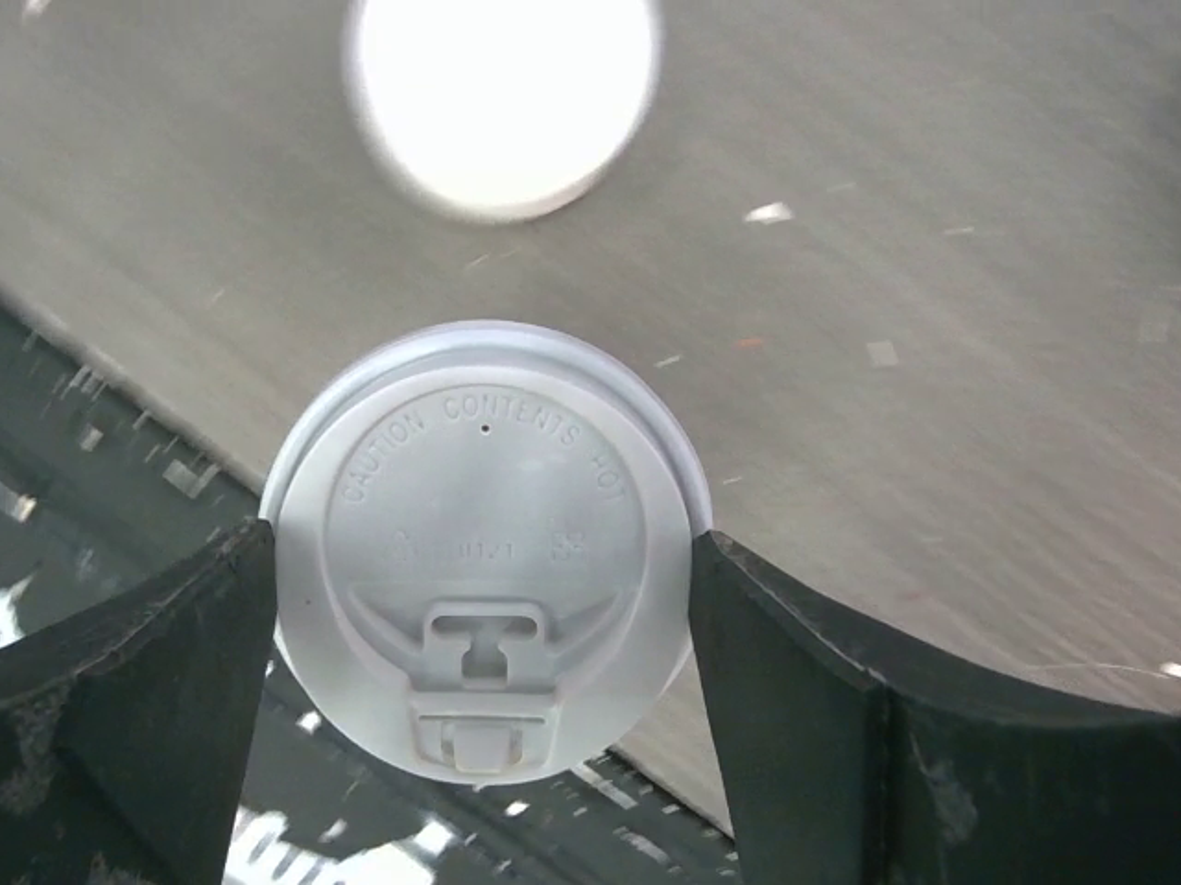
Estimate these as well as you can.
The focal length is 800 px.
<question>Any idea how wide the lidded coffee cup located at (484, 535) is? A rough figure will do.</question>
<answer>8 centimeters</answer>
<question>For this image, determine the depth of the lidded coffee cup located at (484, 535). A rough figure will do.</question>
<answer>14 centimeters</answer>
